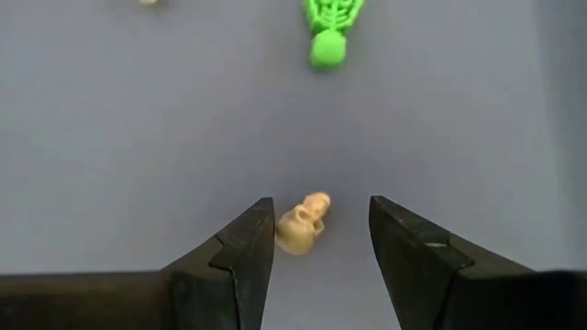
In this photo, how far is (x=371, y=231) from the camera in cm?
10.2

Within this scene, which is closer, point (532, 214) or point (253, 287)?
point (253, 287)

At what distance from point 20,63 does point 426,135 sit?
0.149 m

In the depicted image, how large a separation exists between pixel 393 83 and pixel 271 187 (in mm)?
61

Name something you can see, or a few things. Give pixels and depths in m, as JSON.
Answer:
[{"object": "cream skull trinket", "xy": [303, 223], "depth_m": 0.107}]

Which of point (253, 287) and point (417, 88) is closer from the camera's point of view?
point (253, 287)

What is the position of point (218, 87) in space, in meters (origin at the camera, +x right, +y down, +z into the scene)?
(-0.026, -0.028, 0.108)

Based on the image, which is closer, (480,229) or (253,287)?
(253,287)

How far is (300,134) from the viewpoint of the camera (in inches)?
4.42

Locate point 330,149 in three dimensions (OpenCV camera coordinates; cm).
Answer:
(1.5, -0.6, 11.4)

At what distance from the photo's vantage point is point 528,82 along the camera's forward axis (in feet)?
0.380

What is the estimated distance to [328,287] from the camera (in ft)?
0.394

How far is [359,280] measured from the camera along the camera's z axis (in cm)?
12.0

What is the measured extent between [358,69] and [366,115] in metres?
0.017

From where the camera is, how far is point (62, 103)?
0.346ft

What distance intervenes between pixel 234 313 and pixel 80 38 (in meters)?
0.106

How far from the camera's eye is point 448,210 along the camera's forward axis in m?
0.120

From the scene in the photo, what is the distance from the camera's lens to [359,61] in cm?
11.1
